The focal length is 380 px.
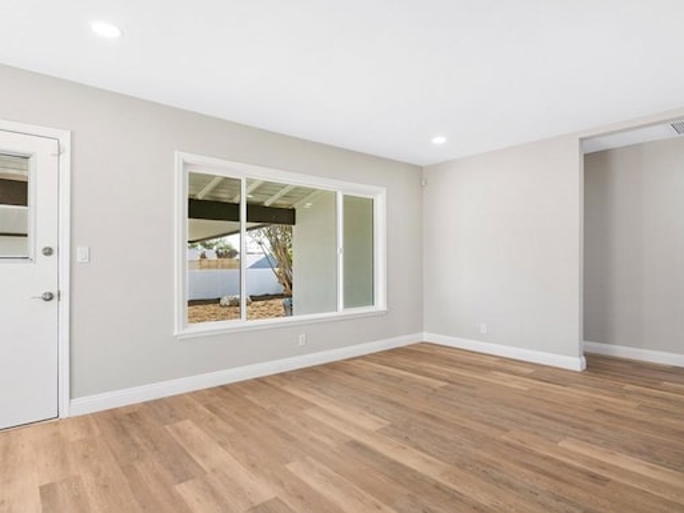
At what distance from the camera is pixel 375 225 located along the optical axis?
17.7ft

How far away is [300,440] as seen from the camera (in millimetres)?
2608

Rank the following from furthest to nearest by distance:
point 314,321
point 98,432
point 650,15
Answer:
1. point 314,321
2. point 98,432
3. point 650,15

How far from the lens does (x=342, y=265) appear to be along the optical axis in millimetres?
5060

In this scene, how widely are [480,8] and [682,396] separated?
368 cm

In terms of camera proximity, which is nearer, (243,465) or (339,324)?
(243,465)

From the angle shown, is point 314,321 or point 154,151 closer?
point 154,151

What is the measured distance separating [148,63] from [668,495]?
160 inches

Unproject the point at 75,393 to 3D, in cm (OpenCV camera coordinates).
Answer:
(-207, 107, 294)

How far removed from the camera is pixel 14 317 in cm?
272

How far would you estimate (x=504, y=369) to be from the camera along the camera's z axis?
4.32 m

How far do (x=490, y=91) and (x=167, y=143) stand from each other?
2847mm

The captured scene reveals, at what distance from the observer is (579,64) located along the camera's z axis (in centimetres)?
279

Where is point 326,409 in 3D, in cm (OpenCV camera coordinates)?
(-13, 125, 314)

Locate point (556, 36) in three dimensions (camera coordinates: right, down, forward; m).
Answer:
(1.34, -1.38, 2.44)

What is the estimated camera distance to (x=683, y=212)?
4.45 m

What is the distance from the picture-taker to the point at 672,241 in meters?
4.53

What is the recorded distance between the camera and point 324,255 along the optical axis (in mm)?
5175

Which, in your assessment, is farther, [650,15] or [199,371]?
[199,371]

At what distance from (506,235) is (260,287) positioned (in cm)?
311

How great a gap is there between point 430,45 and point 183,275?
9.02 feet

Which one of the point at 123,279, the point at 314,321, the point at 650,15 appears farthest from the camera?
the point at 314,321

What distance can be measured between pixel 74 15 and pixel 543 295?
4.93 meters
